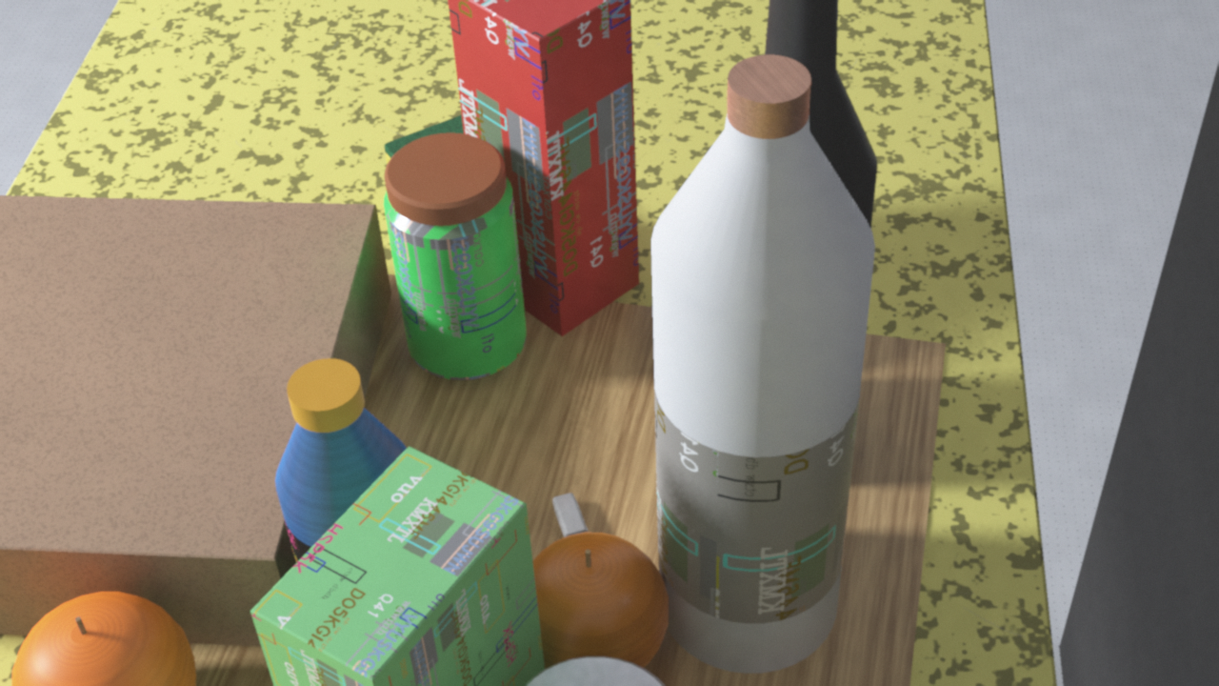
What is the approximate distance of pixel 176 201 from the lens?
3.054 ft

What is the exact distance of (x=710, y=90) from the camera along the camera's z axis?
1.110m

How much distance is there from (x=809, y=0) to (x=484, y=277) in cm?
26.4

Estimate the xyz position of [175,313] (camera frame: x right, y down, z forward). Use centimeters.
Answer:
(-23.0, -1.5, 86.3)

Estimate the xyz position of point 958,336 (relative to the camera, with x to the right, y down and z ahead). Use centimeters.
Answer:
(20.0, -0.4, 93.2)

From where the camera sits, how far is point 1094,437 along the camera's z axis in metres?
2.054

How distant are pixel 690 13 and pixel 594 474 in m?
0.444

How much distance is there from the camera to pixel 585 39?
823 millimetres

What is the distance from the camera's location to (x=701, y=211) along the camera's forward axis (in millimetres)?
612

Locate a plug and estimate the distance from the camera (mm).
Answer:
[569, 514], 836 mm

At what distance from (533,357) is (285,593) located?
0.337m

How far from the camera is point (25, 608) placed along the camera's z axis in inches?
30.97

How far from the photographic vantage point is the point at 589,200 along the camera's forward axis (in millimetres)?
894

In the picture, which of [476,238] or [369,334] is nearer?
[476,238]

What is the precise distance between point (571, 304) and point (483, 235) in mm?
102

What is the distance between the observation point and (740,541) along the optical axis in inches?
27.74

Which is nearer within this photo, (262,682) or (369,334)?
(262,682)

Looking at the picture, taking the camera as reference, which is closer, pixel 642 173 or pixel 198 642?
pixel 198 642
